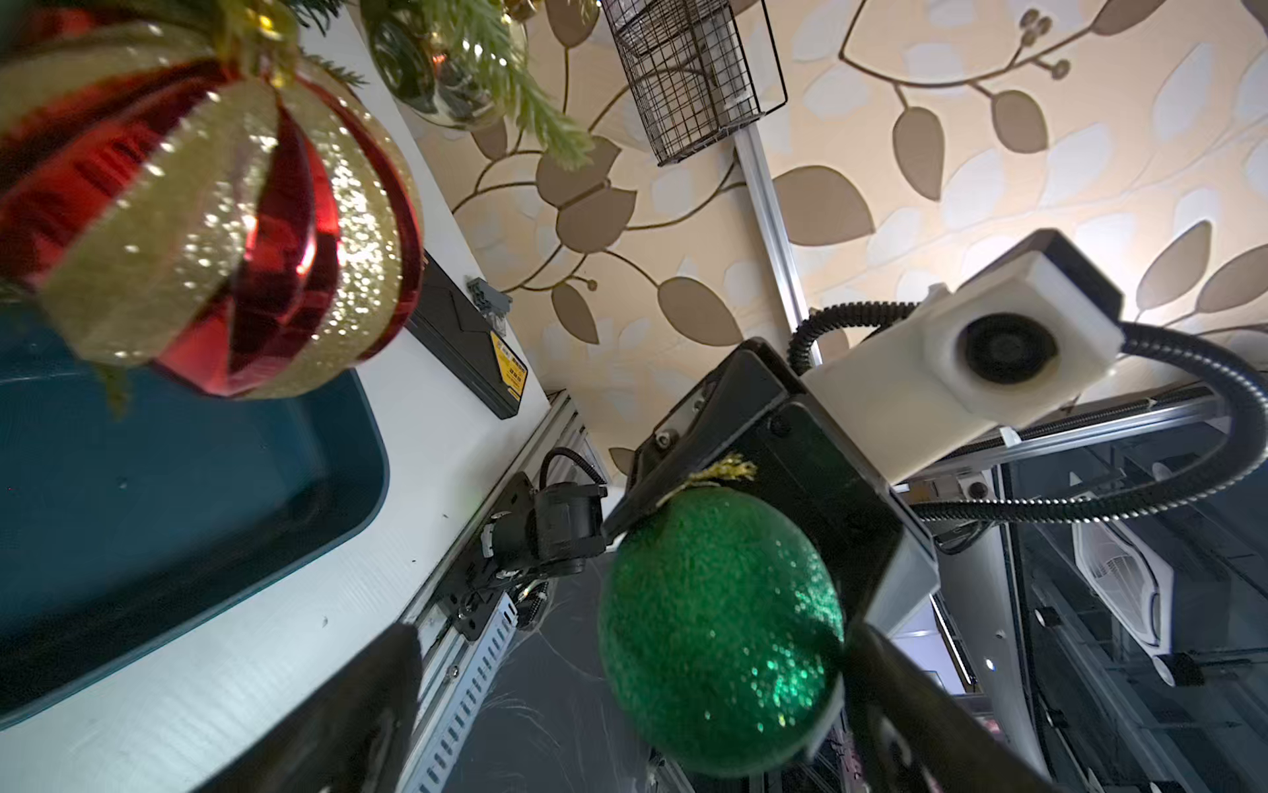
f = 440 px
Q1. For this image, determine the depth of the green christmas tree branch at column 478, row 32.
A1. Around 109 millimeters.

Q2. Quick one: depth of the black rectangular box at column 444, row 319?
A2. Around 522 millimeters.

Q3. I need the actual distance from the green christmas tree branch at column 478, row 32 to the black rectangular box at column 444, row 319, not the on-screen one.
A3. Around 453 millimeters.

